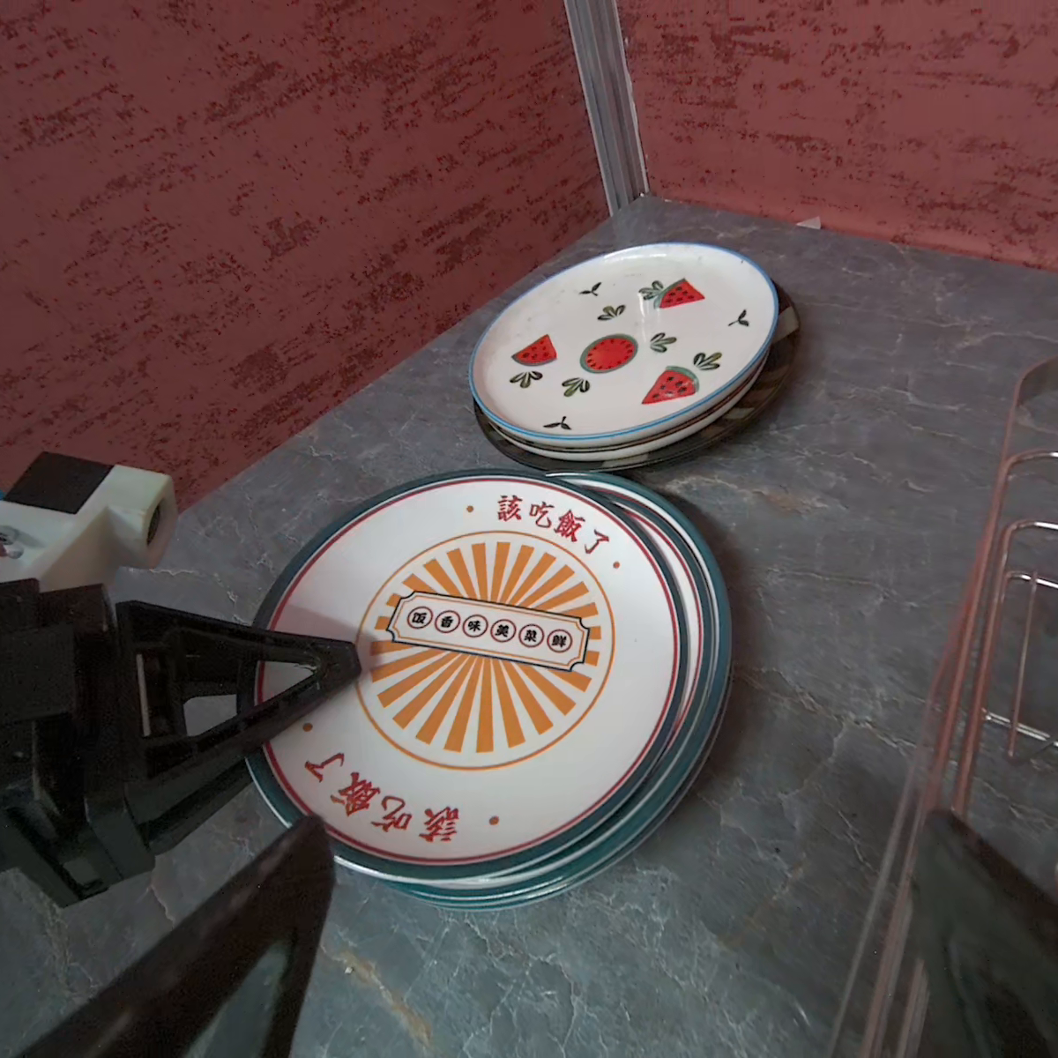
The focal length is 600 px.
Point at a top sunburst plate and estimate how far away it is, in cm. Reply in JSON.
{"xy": [483, 642], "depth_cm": 26.7}
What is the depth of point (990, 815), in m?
0.212
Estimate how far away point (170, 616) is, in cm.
21.0
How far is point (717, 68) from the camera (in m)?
0.517
